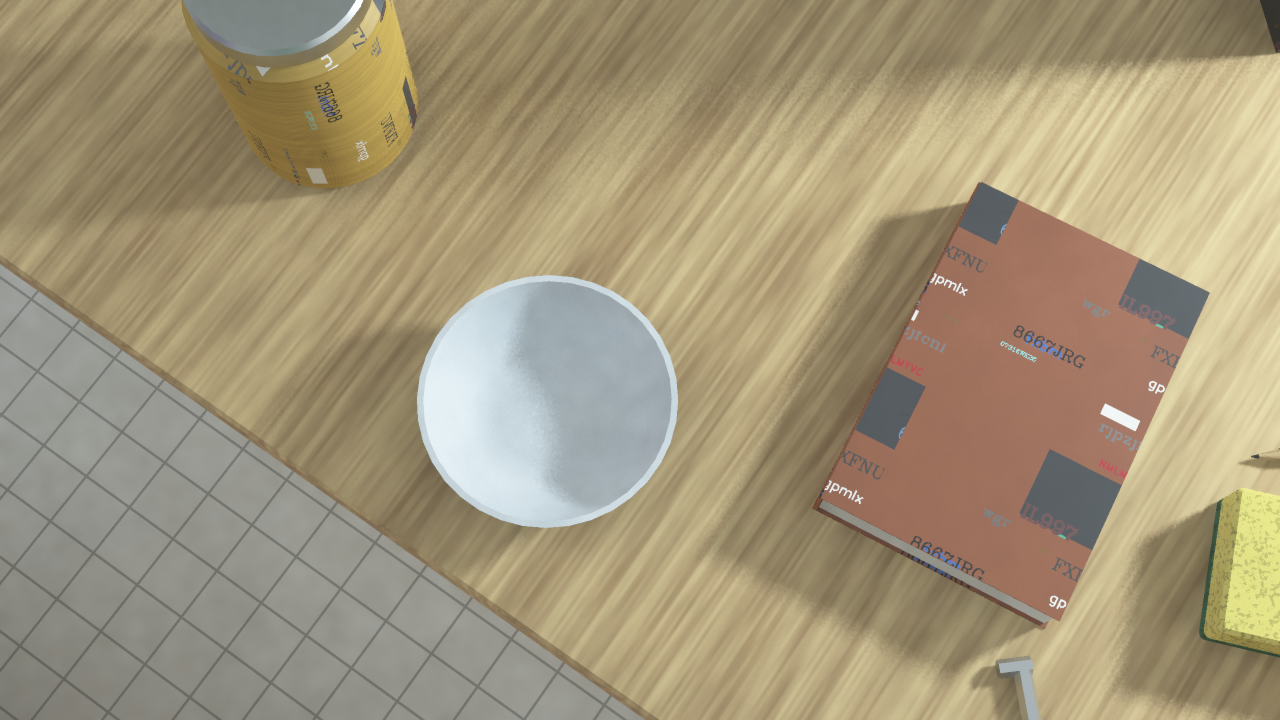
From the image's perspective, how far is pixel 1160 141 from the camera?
85.4cm

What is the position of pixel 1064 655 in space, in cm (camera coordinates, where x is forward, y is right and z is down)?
(78.1, 19.8, 13.8)

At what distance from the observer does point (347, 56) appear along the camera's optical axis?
0.722 m

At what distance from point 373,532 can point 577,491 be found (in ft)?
2.219

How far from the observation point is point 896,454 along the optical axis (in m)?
0.778

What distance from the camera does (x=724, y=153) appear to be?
0.849 m

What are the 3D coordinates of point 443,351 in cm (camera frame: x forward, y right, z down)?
(79.0, -9.3, -0.4)

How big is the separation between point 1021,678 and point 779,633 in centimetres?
11.3

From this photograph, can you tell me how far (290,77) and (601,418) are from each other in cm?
21.8

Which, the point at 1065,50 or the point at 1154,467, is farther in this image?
the point at 1065,50

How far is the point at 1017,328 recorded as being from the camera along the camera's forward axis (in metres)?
0.796

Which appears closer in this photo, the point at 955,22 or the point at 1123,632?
the point at 1123,632

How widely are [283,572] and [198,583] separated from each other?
72 mm

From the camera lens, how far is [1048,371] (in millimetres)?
790

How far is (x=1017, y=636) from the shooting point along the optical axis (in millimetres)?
783

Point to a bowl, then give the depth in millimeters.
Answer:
[547,401], 808 millimeters

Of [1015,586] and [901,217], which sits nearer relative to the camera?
[1015,586]

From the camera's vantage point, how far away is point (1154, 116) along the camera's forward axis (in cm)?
85.7
